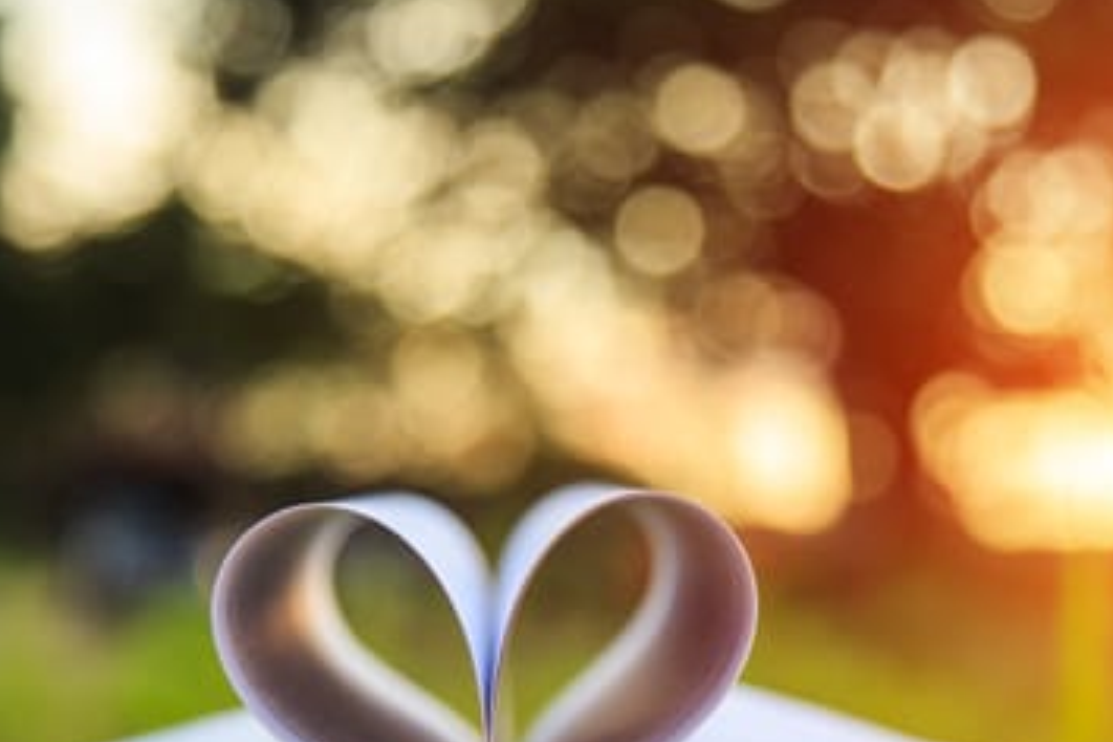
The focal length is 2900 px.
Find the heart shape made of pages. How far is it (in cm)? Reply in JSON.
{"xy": [485, 605], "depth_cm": 57.1}
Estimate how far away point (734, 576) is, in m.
0.513
